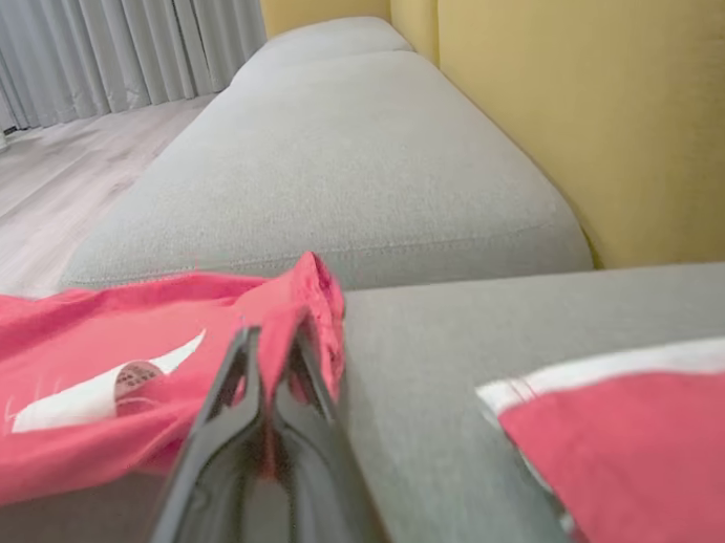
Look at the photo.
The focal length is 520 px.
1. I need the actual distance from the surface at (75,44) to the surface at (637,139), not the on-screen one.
366.3 centimetres
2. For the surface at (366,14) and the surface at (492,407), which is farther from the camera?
the surface at (366,14)
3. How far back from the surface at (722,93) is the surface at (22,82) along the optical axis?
280.9 centimetres
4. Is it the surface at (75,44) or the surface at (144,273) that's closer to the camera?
the surface at (144,273)
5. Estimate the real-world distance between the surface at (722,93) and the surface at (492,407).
33.1 centimetres
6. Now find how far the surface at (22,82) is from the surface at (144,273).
366.3 centimetres
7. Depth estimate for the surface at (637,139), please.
46.9 centimetres
